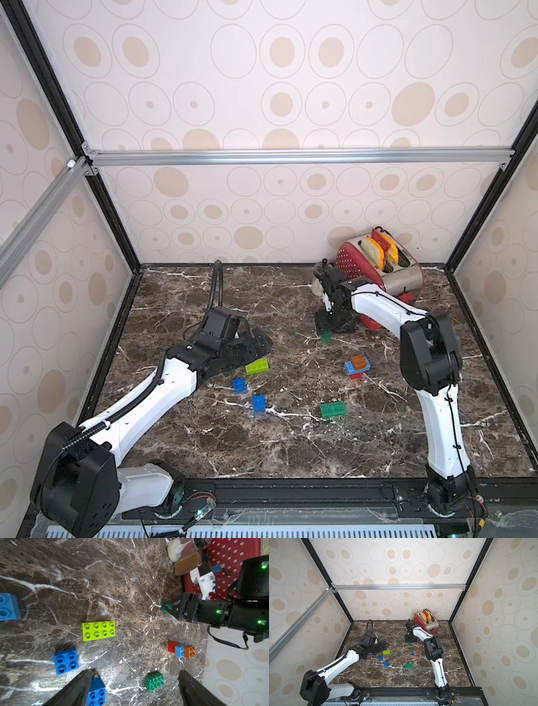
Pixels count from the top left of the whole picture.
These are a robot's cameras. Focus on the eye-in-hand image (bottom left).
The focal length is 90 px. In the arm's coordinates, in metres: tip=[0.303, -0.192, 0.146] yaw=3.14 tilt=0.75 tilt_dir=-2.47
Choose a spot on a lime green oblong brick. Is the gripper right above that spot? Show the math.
Lime green oblong brick: pixel (98, 630)
Going straight down, the gripper lands at: (96, 645)
Gap right in the image ≈ 0.000 m
Gap up in the image ≈ 0.032 m
Image right, in the arm's axes = (cos(yaw), sin(yaw)) = (cos(3.14), sin(3.14)) = (-1.000, 0.002)
Image up, in the arm's axes = (-sin(yaw), cos(yaw)) = (-0.002, -1.000)
Move = gap right * image right + gap up * image up = 0.000 * (-1.000, 0.002) + 0.032 * (-0.002, -1.000) = (0.000, -0.032) m
Goal = tip + move = (0.303, -0.192) + (0.000, -0.032) = (0.303, -0.224) m
Length of the move = sqrt(0.000^2 + (-0.032)^2) = 0.032 m
Lined up (within 0.02 m)? 0.032 >= 0.02, so no
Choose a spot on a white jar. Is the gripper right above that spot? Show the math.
White jar: pixel (174, 550)
Going straight down, the gripper lands at: (96, 645)
Gap right in the image ≈ 0.255 m
Gap up in the image ≈ 0.269 m
Image right, in the arm's axes = (cos(yaw), sin(yaw)) = (cos(3.14), sin(3.14)) = (-1.000, 0.002)
Image up, in the arm's axes = (-sin(yaw), cos(yaw)) = (-0.002, -1.000)
Move = gap right * image right + gap up * image up = 0.255 * (-1.000, 0.002) + 0.269 * (-0.002, -1.000) = (-0.256, -0.268) m
Goal = tip + move = (0.303, -0.192) + (-0.256, -0.268) = (0.047, -0.460) m
Length of the move = sqrt((-0.256)^2 + (-0.268)^2) = 0.371 m
Lined up (within 0.02 m)? 0.371 >= 0.02, so no
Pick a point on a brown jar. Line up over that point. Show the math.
Brown jar: pixel (187, 564)
Going straight down, the gripper lands at: (96, 645)
Gap right in the image ≈ 0.286 m
Gap up in the image ≈ 0.225 m
Image right, in the arm's axes = (cos(yaw), sin(yaw)) = (cos(3.14), sin(3.14)) = (-1.000, 0.002)
Image up, in the arm's axes = (-sin(yaw), cos(yaw)) = (-0.002, -1.000)
Move = gap right * image right + gap up * image up = 0.286 * (-1.000, 0.002) + 0.225 * (-0.002, -1.000) = (-0.286, -0.224) m
Goal = tip + move = (0.303, -0.192) + (-0.286, -0.224) = (0.017, -0.416) m
Length of the move = sqrt((-0.286)^2 + (-0.224)^2) = 0.363 m
Lined up before the move (within 0.02 m)? 0.363 >= 0.02, so no
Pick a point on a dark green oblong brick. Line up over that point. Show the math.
Dark green oblong brick: pixel (154, 681)
Going straight down, the gripper lands at: (96, 645)
Gap right in the image ≈ 0.167 m
Gap up in the image ≈ -0.129 m
Image right, in the arm's axes = (cos(yaw), sin(yaw)) = (cos(3.14), sin(3.14)) = (-1.000, 0.002)
Image up, in the arm's axes = (-sin(yaw), cos(yaw)) = (-0.002, -1.000)
Move = gap right * image right + gap up * image up = 0.167 * (-1.000, 0.002) + (-0.129) * (-0.002, -1.000) = (-0.167, 0.129) m
Goal = tip + move = (0.303, -0.192) + (-0.167, 0.129) = (0.136, -0.063) m
Length of the move = sqrt((-0.167)^2 + 0.129^2) = 0.211 m
Lined up before the move (within 0.02 m)? 0.211 >= 0.02, so no
